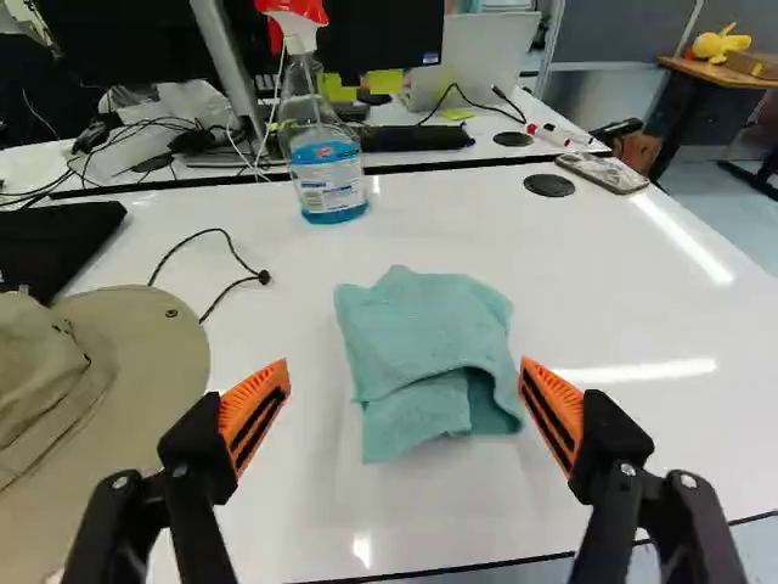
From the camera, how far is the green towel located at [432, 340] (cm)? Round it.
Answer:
22 cm
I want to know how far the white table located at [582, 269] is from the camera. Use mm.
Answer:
379 mm
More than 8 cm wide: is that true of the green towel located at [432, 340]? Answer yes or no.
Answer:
yes
